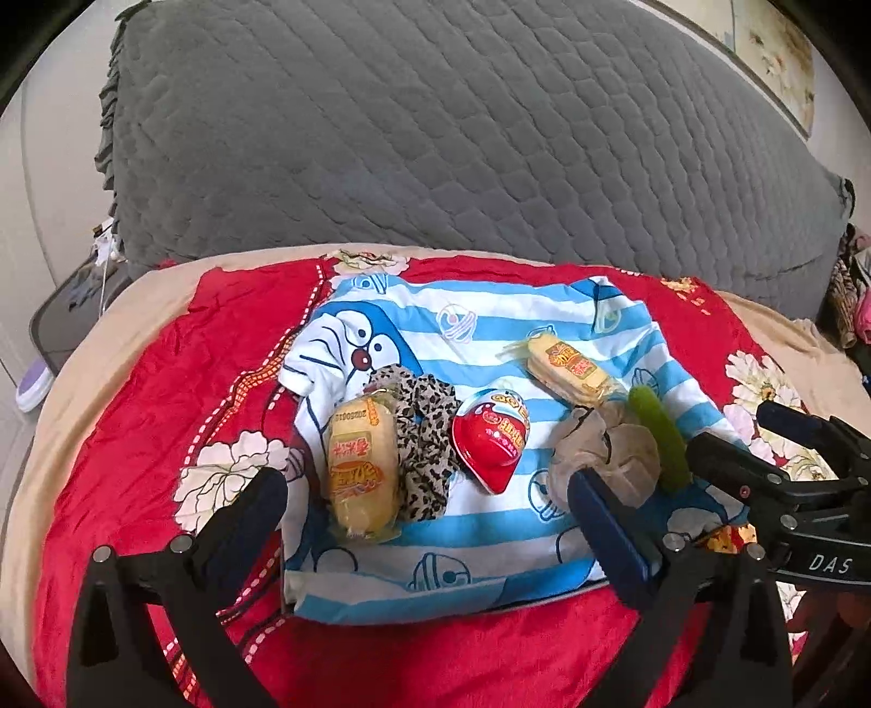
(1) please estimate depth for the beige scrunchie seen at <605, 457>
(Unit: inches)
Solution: 7.4 in
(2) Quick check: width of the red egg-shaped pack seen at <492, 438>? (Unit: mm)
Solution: 48 mm
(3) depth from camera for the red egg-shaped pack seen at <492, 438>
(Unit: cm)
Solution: 19.3 cm
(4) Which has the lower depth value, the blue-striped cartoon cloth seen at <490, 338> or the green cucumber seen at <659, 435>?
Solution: the green cucumber
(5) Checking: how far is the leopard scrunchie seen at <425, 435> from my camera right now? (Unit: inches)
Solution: 8.4 in
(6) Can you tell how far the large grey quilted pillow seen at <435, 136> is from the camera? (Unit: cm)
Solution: 38.9 cm
